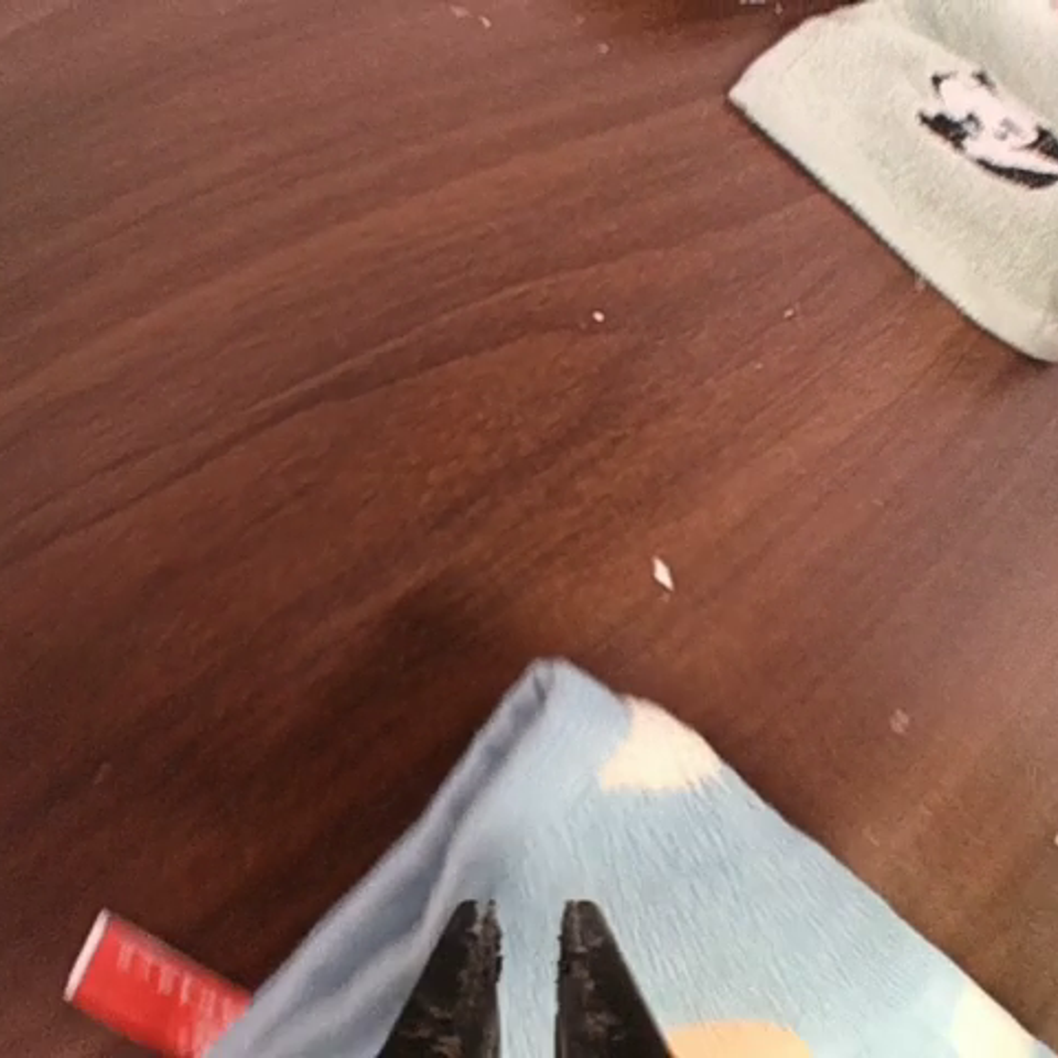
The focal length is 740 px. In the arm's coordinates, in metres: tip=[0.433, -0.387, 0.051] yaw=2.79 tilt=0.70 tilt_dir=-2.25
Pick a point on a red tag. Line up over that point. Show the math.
Red tag: pixel (131, 981)
Where the gripper would land: (502, 911)
Error right in the picture ≈ -0.063 m
Error up in the picture ≈ -0.019 m
Picture right, in the arm's axes = (cos(yaw), sin(yaw)) = (cos(2.79), sin(2.79)) = (-0.939, 0.344)
Picture up, in the arm's axes = (-sin(yaw), cos(yaw)) = (-0.344, -0.939)
Move = error right × picture right + error up × picture up = -0.063 × (-0.939, 0.344) + (-0.019) × (-0.344, -0.939) = (0.066, -0.004) m
New position = tip + move = (0.433, -0.387) + (0.066, -0.004) = (0.499, -0.391) m
Distance to move = √(0.066² + (-0.004)²) = 0.066 m
Lined up to begin with (within 0.02 m)? 0.066 ≥ 0.02, so no
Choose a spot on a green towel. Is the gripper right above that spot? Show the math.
Green towel: pixel (964, 122)
Where the gripper would land: (502, 911)
Error right in the picture ≈ 0.138 m
Error up in the picture ≈ 0.198 m
Picture right, in the arm's axes = (cos(yaw), sin(yaw)) = (cos(2.79), sin(2.79)) = (-0.939, 0.344)
Picture up, in the arm's axes = (-sin(yaw), cos(yaw)) = (-0.344, -0.939)
Move = error right × picture right + error up × picture up = 0.138 × (-0.939, 0.344) + 0.198 × (-0.344, -0.939) = (-0.198, -0.138) m
New position = tip + move = (0.433, -0.387) + (-0.198, -0.138) = (0.235, -0.525) m
Distance to move = √((-0.198)² + (-0.138)²) = 0.241 m
Lined up (within 0.02 m)? 0.241 ≥ 0.02, so no
